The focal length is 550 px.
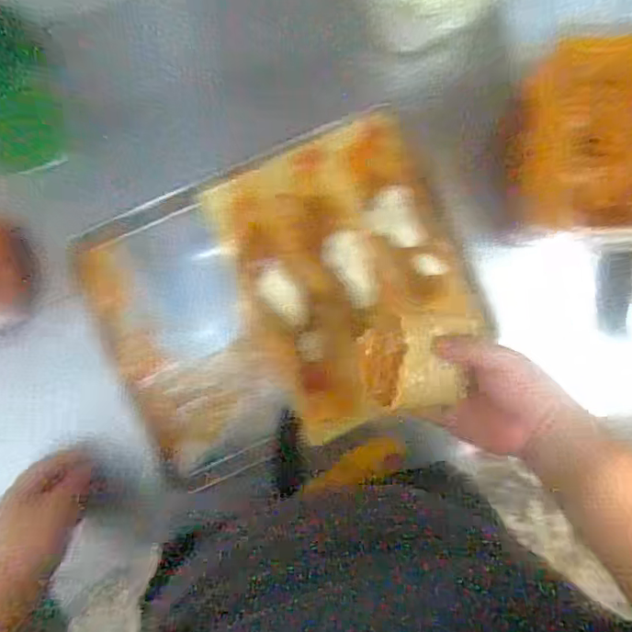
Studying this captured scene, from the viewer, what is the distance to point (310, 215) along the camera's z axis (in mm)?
596

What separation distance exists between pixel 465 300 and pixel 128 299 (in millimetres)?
361

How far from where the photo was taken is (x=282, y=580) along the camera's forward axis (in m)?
0.392

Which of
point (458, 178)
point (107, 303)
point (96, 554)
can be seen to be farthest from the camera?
point (458, 178)

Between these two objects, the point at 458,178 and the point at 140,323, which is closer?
the point at 140,323

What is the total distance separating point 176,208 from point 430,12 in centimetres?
34.7

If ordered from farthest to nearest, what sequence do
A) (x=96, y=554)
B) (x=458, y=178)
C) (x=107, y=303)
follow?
(x=458, y=178), (x=107, y=303), (x=96, y=554)

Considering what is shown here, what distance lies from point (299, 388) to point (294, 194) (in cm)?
20.8

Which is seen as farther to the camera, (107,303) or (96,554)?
(107,303)

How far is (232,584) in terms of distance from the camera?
376 mm

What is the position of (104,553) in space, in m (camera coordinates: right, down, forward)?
(-0.195, 0.219, 0.506)

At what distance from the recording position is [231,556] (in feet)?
1.293

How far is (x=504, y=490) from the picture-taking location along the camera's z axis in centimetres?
61.8

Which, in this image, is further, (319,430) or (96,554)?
(319,430)

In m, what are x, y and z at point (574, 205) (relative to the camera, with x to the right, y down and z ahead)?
(0.269, -0.115, 0.572)

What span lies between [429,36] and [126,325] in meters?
0.457

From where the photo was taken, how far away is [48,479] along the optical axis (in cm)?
50.0

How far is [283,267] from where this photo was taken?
593 mm

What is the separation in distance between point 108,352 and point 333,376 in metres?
0.238

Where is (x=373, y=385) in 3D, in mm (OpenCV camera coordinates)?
(49, 59, 465)

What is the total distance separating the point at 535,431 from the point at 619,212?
0.267m

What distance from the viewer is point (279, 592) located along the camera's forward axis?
384 millimetres

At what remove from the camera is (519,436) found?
0.439 meters
